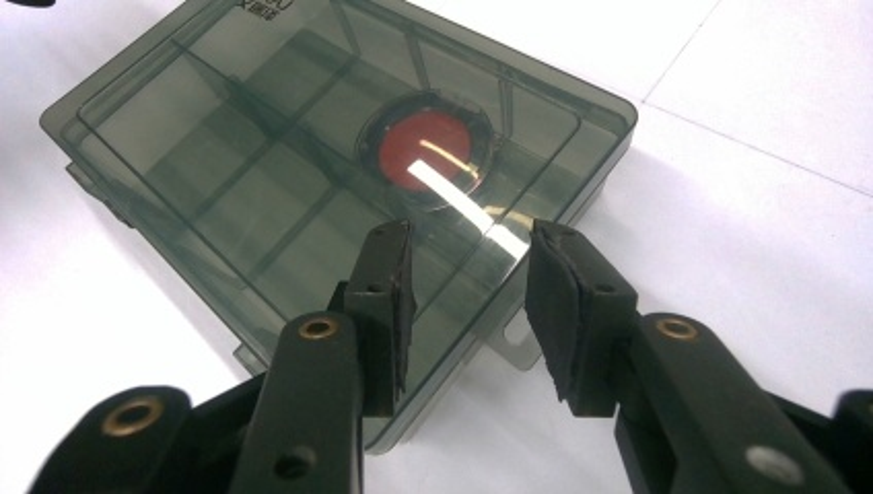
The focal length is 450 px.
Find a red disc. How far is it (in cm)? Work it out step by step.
Position in the image: (429, 138)
Edge pixels: (382, 166), (468, 133)
Size in pixels = sqrt((468 - 382)^2 + (166 - 133)^2) = 92 px
Physical size: about 4.0 cm
Depth = focal length * physical size / size in pixels = 450 * 4.0 / 92 = 19.6 cm
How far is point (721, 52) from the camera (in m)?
0.198
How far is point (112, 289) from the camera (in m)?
0.205
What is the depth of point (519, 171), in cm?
18.8
